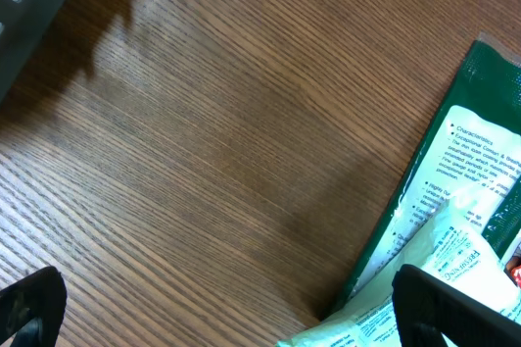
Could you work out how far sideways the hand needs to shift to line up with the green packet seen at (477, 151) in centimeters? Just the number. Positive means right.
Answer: 13.8
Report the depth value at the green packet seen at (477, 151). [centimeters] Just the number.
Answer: 17.5
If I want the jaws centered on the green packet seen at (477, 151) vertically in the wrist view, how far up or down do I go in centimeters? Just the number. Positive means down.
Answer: -0.5
